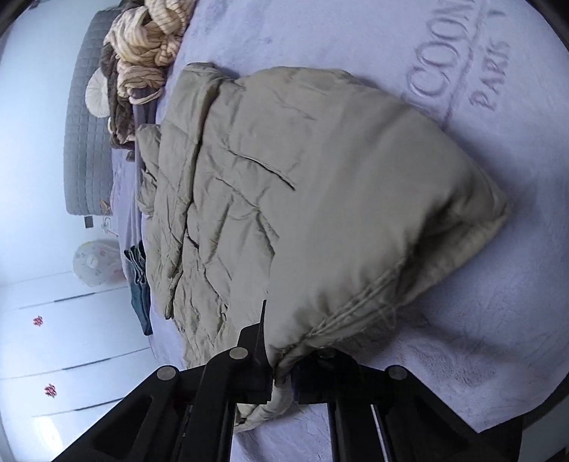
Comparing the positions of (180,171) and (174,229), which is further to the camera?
(174,229)

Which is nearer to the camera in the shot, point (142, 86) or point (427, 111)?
point (427, 111)

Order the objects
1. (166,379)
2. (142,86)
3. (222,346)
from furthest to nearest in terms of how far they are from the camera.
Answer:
(142,86)
(222,346)
(166,379)

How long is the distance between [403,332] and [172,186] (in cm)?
37.4

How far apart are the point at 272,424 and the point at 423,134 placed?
13.60 inches

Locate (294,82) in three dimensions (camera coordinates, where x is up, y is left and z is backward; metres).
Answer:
(0.114, -0.008, -0.152)

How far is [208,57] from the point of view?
1.046 ft

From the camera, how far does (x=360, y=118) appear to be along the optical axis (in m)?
0.08

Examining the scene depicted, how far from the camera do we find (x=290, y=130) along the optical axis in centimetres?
16.3

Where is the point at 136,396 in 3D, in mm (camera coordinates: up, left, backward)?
(-48, 44, -46)

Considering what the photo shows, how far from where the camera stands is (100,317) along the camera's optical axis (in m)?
1.58

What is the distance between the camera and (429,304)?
10.9cm

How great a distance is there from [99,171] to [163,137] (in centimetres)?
151.7

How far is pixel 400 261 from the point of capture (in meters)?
0.06

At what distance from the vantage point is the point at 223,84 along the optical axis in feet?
0.78

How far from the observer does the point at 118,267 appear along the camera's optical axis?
1.88 meters

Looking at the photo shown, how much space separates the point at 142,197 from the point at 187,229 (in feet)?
0.74
